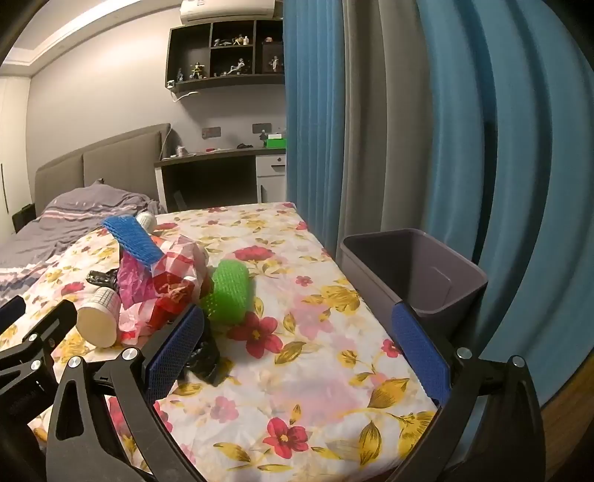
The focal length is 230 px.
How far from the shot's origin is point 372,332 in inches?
10.82

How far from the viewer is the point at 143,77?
1.365 metres

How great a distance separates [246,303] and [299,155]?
107.2 cm

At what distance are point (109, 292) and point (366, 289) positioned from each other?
1.338 ft

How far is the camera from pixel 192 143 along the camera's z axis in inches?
71.22

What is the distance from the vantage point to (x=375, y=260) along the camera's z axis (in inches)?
18.87

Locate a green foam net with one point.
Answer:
[230,289]

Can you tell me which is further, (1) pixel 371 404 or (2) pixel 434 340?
(1) pixel 371 404

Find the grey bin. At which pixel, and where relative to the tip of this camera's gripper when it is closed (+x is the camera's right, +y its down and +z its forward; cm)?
(412,274), offset (29.2, 4.5, 38.7)

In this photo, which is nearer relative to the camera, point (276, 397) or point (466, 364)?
point (466, 364)

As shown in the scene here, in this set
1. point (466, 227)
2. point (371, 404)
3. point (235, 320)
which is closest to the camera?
point (371, 404)

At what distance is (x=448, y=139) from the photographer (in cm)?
36.3

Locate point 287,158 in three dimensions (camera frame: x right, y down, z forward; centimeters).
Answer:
(-4.8, -55.6, 145.3)

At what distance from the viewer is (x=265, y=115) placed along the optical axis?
187.5cm

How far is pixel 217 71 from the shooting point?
4.722 feet

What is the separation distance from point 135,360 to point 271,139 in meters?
1.908

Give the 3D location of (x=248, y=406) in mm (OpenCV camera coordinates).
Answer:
(-47, 163, 182)

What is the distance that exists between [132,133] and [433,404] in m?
2.422

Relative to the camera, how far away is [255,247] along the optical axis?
0.499 metres
